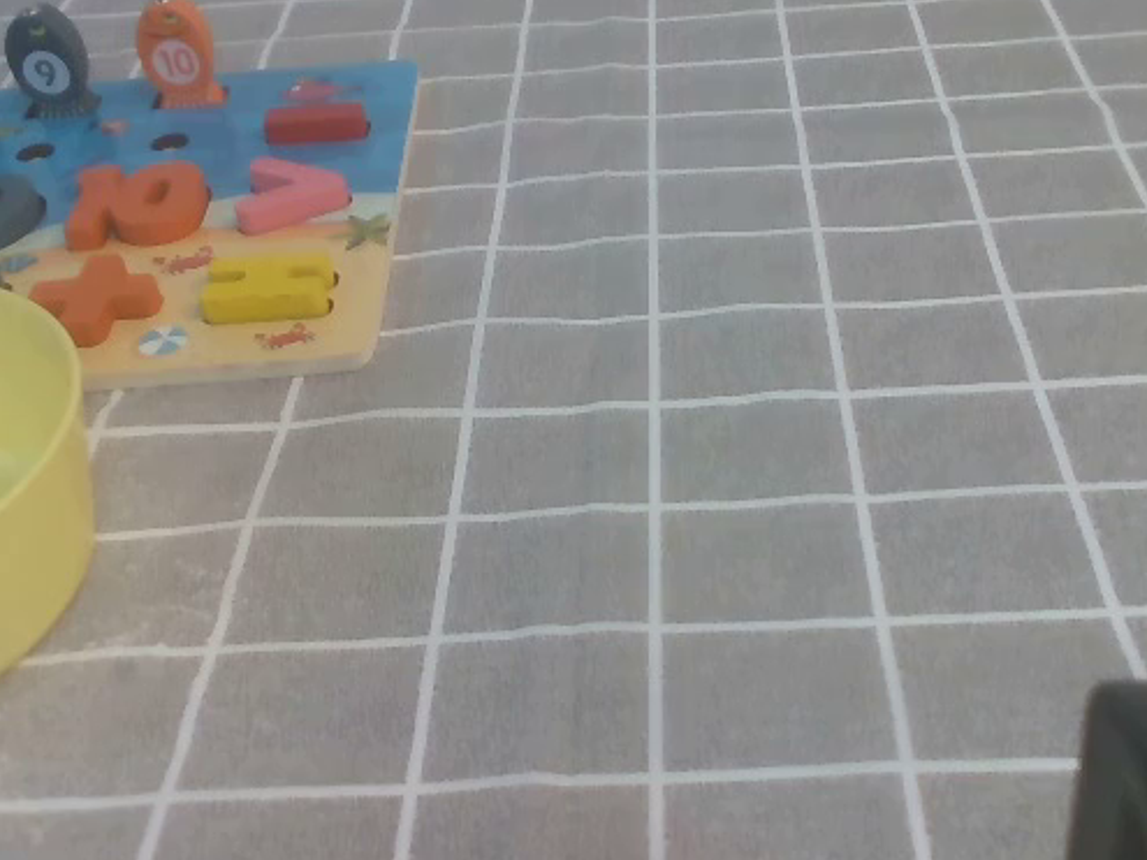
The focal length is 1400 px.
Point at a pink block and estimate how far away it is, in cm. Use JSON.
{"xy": [290, 191], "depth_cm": 42.5}
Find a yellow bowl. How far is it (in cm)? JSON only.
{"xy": [1, 441], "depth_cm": 34.8}
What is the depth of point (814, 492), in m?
0.327
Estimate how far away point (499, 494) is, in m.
0.335
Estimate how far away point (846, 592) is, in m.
0.303
